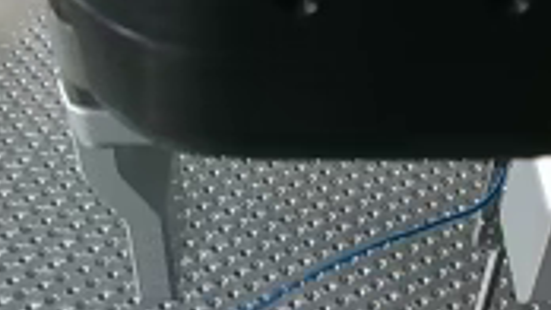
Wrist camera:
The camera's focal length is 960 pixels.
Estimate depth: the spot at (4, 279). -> 61.1 centimetres
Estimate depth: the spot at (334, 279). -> 62.4 centimetres
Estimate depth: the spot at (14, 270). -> 61.8 centimetres
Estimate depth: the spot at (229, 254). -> 64.0 centimetres
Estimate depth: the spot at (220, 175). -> 70.6 centimetres
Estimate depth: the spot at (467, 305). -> 61.0 centimetres
